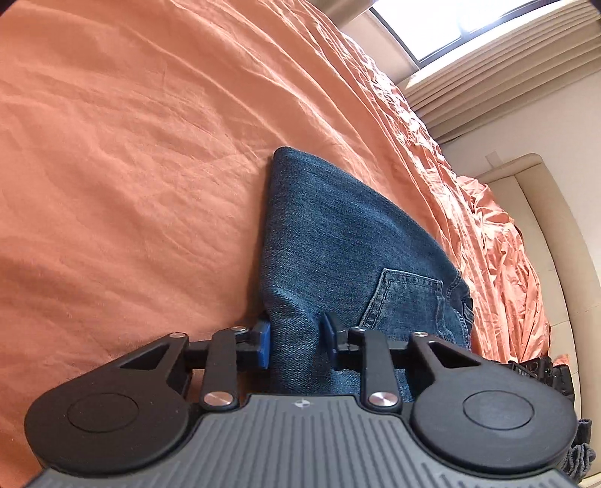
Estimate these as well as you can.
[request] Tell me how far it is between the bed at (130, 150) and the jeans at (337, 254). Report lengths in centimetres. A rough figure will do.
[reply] 14 cm
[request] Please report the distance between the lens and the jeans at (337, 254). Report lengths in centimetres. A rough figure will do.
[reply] 18 cm
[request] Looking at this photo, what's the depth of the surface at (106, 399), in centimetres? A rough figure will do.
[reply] 5 cm
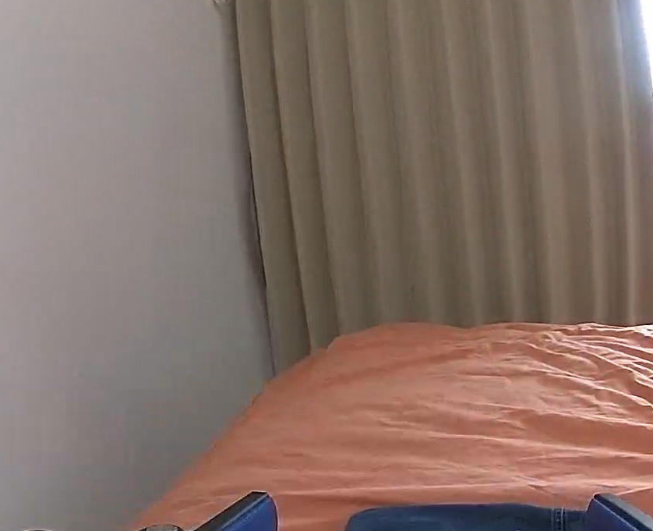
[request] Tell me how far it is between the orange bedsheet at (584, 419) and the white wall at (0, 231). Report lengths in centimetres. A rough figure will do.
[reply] 107 cm
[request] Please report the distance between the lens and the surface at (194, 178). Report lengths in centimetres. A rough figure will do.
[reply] 171 cm
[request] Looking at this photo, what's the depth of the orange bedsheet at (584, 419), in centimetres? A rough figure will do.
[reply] 76 cm
